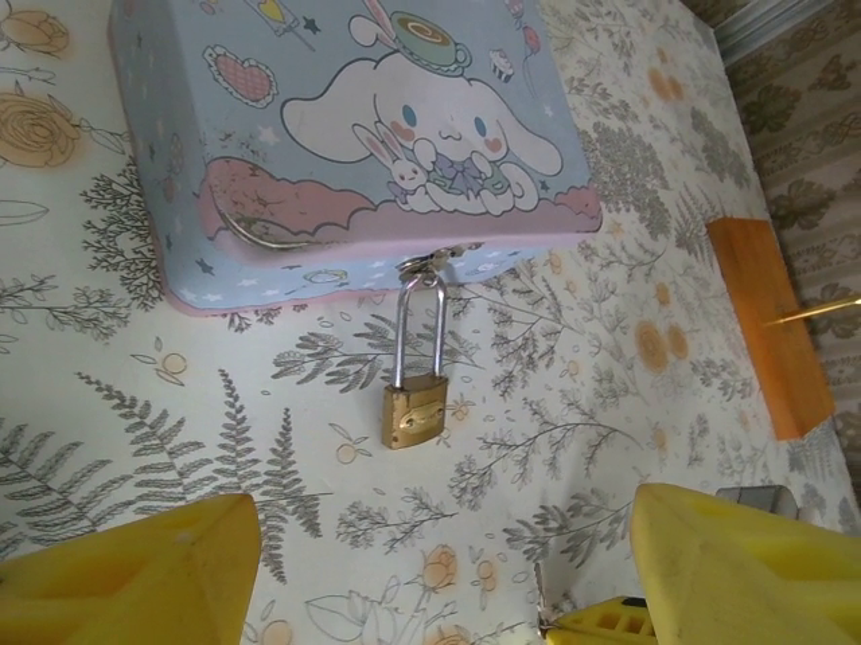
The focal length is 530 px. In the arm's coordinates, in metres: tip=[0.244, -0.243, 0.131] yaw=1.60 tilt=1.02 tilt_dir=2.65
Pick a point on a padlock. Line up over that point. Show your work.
Padlock: pixel (415, 411)
Where the gripper would land: (231, 525)
Offset right in the picture ≈ 0.062 m
Offset up in the picture ≈ 0.044 m
Picture right, in the arm's axes = (cos(yaw), sin(yaw)) = (cos(1.60), sin(1.60)) = (-0.029, 1.000)
Picture up, in the arm's axes = (-sin(yaw), cos(yaw)) = (-1.000, -0.029)
Move = offset right · picture right + offset up · picture up = 0.062 · (-0.029, 1.000) + 0.044 · (-1.000, -0.029) = (-0.046, 0.061) m
Target = tip + move = (0.244, -0.243) + (-0.046, 0.061) = (0.198, -0.182) m
Distance to move = √((-0.046)² + 0.061²) = 0.076 m
Lined up to begin with (within 0.02 m)? 0.076 ≥ 0.02, so no
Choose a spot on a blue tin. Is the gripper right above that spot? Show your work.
Blue tin: pixel (269, 161)
Where the gripper would land: (231, 525)
Offset right in the picture ≈ -0.027 m (as if seen from straight overhead; perspective puts the point's pixel right of the landing spot)
Offset up in the picture ≈ 0.091 m
Picture right, in the arm's axes = (cos(yaw), sin(yaw)) = (cos(1.60), sin(1.60)) = (-0.029, 1.000)
Picture up, in the arm's axes = (-sin(yaw), cos(yaw)) = (-1.000, -0.029)
Move = offset right · picture right + offset up · picture up = -0.027 · (-0.029, 1.000) + 0.091 · (-1.000, -0.029) = (-0.090, -0.030) m
Target = tip + move = (0.244, -0.243) + (-0.090, -0.030) = (0.154, -0.273) m
Distance to move = √((-0.090)² + (-0.030)²) = 0.095 m
Lined up (within 0.02 m)? 0.095 ≥ 0.02, so no
